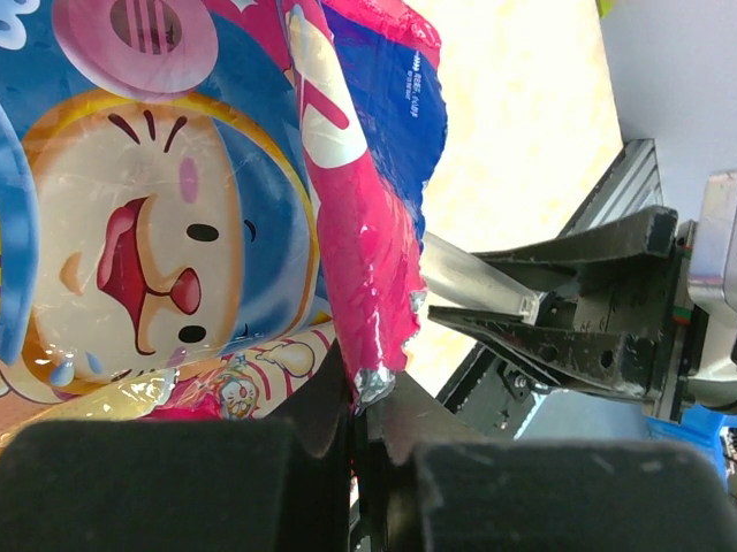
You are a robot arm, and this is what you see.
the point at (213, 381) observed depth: 5.6 inches
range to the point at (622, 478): 1.2 inches
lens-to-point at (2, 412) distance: 5.1 inches
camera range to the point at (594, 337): 8.0 inches
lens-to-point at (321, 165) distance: 3.6 inches
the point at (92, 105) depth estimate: 5.0 inches
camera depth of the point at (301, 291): 5.7 inches
